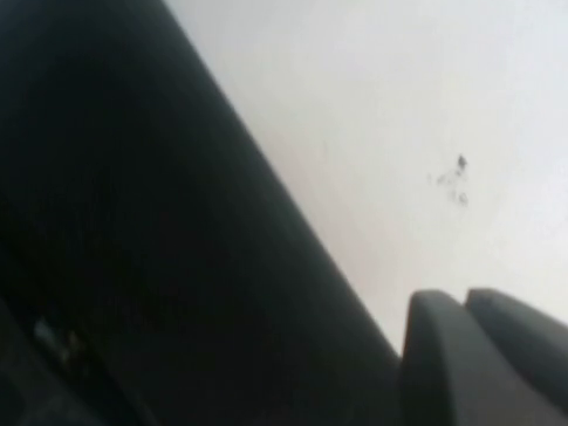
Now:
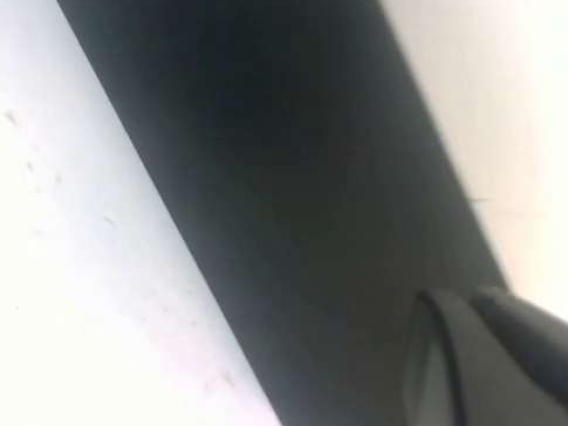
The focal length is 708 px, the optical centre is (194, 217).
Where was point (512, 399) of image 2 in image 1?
on the gripper
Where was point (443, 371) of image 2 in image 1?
on the gripper
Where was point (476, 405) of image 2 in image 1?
on the gripper
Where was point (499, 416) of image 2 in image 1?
on the gripper
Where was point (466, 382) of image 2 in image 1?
on the gripper
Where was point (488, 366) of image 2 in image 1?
on the gripper
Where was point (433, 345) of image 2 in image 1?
on the gripper
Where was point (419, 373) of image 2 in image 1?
on the gripper
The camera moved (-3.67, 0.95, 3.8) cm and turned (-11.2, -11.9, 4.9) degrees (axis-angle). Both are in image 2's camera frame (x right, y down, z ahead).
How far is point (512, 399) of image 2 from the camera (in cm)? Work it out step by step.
In image 1: it moves with the camera, so can't triangulate
Depth by eye: about 8.1 cm
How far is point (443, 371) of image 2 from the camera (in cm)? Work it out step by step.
In image 1: it moves with the camera, so can't triangulate
Depth by eye: about 9.3 cm
